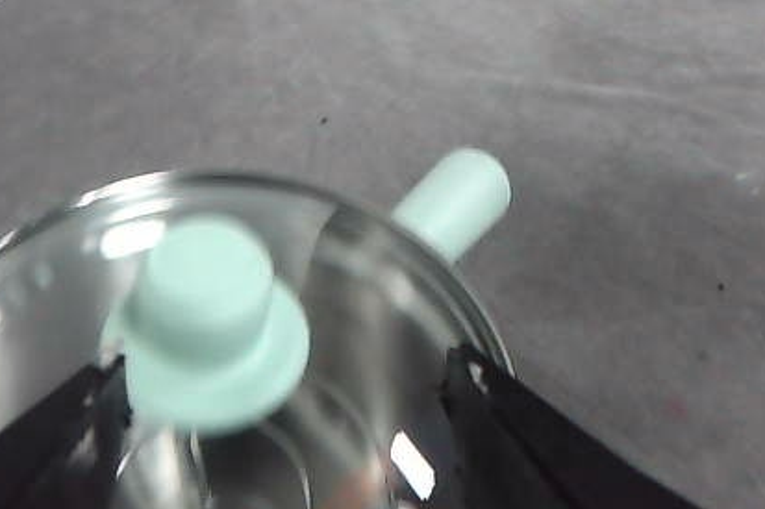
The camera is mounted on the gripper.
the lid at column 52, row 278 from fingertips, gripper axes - left 6.8 centimetres, down 4.2 centimetres and forward 11.1 centimetres
